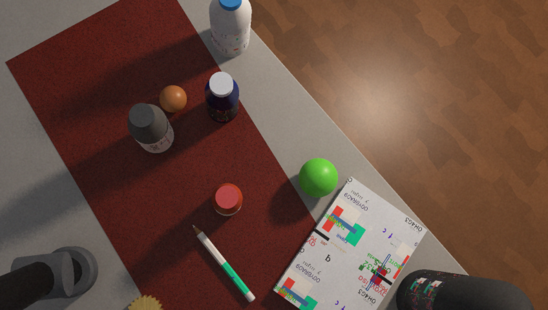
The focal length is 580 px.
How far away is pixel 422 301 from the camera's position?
735 millimetres

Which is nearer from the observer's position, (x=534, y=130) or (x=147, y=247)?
(x=147, y=247)

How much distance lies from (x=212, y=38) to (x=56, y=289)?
1.323 ft

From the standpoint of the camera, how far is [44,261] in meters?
0.671

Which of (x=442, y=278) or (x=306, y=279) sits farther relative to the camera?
(x=306, y=279)

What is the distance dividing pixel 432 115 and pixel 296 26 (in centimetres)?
45.9

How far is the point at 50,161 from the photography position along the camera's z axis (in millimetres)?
840

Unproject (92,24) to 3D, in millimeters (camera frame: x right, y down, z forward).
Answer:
(-273, -197, 874)

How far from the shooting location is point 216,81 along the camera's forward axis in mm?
730

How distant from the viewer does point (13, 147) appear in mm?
839

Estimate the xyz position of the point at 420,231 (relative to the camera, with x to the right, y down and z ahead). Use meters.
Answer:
(0.214, 0.112, 0.847)

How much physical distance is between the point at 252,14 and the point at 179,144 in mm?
870

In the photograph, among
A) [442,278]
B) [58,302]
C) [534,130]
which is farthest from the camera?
[534,130]

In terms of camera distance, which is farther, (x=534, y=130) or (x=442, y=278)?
(x=534, y=130)

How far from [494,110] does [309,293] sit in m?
1.055

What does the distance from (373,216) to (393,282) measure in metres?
0.098

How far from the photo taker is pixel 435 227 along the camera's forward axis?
1.585 metres

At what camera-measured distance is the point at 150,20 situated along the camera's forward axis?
88.1 centimetres

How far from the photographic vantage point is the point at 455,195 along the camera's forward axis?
1.602 metres

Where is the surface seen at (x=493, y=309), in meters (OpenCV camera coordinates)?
(0.223, 0.156, 0.589)

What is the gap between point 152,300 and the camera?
809mm

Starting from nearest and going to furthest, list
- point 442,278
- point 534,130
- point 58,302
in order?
point 442,278 → point 58,302 → point 534,130

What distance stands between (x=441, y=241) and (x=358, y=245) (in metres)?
0.821
